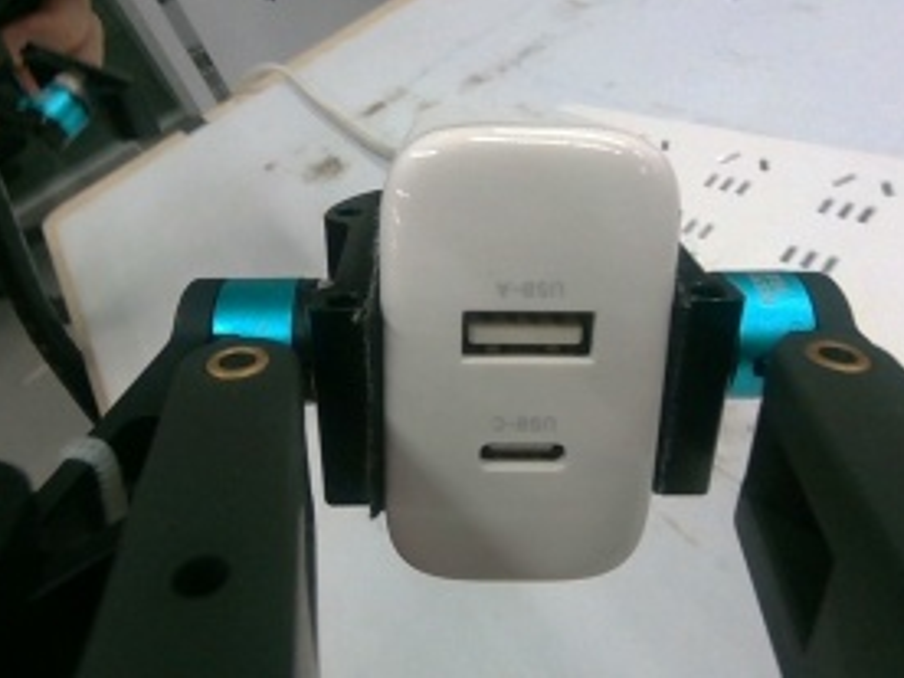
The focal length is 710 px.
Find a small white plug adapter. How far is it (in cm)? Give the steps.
Position in the image: (528, 211)
Edges: (384, 352), (663, 352)
Span in the image = 663 - 384 = 279 px
Actual span ≈ 3.4 cm
Depth = focal length * actual span / span in the image = 710 * 3.4 / 279 = 8.7 cm
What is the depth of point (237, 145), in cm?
51.7
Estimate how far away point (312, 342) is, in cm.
8.6
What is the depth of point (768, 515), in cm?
7.6
